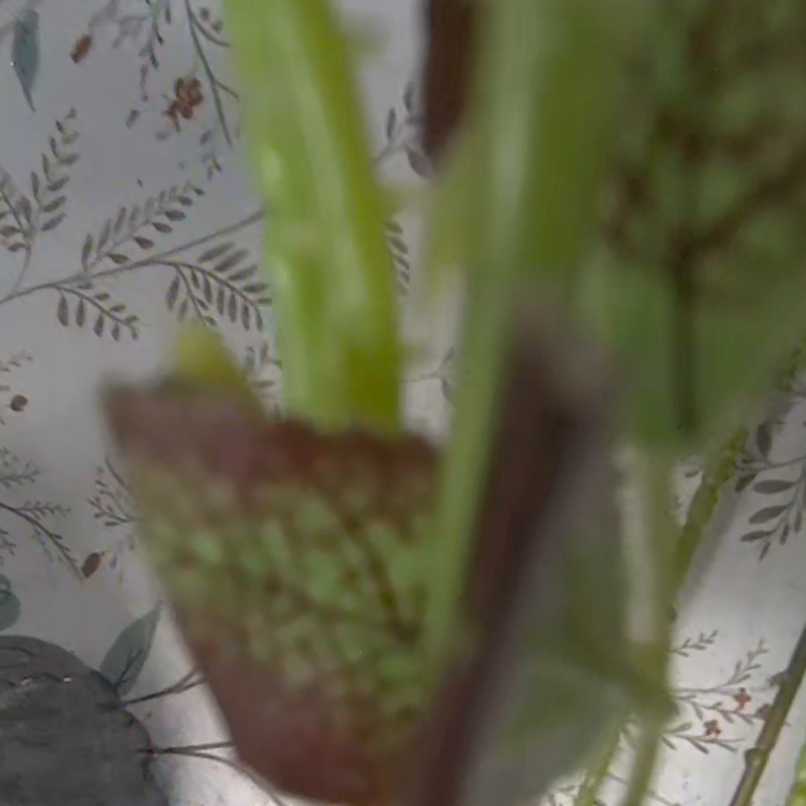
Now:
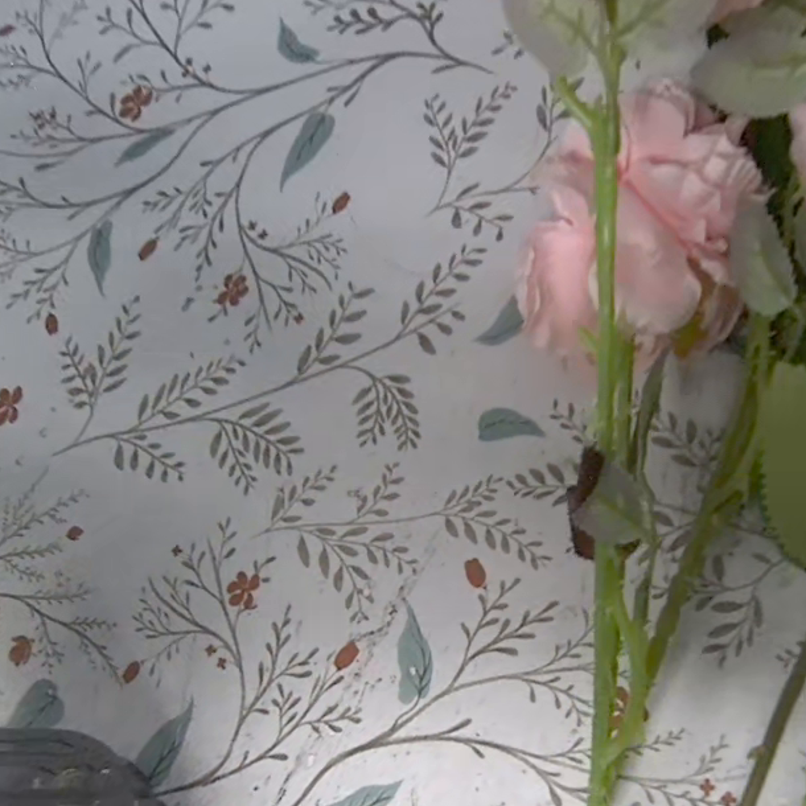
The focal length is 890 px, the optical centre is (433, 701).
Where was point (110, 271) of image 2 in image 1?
[39, 77]
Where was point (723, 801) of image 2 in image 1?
[759, 714]
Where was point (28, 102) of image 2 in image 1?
out of view
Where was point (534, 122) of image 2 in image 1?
out of view
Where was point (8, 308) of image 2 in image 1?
out of view
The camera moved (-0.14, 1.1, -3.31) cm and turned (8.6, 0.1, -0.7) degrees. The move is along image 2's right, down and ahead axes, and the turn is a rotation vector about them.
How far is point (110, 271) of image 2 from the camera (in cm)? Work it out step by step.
In image 1: (39, 77)
Lens distortion: small, but non-square pixels can throw off triangulation
Estimated depth ~ 36.7 cm
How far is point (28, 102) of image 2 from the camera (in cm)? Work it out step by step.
In image 1: out of view, so can't triangulate
Estimated depth ~ 40.1 cm
